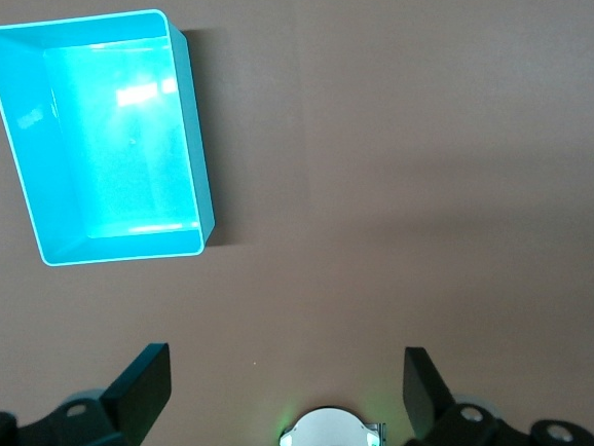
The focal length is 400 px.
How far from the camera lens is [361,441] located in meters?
0.714

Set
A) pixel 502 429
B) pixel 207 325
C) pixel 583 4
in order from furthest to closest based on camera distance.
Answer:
pixel 207 325 → pixel 583 4 → pixel 502 429

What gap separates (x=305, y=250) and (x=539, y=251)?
38.9 cm

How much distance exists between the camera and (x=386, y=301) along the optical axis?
68.4cm

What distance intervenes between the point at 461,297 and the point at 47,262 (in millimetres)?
653

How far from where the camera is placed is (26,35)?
534 mm

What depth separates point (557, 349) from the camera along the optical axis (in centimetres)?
69.0

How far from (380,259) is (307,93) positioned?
11.55 inches

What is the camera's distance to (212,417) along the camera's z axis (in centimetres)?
76.7

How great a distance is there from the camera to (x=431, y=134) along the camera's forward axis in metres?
0.607

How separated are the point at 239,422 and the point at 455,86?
0.706m

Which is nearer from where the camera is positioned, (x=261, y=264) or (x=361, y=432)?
(x=261, y=264)

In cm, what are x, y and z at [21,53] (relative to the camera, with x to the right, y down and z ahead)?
(-38.9, -23.9, 57.1)

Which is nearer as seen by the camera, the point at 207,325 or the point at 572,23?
the point at 572,23

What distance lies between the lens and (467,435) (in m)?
0.095

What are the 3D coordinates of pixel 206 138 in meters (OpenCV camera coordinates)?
(-0.142, -0.133, 0.629)

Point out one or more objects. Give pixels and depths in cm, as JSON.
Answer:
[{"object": "turquoise bin", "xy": [201, 163], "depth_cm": 61.7}]

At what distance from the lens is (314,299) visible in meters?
0.690
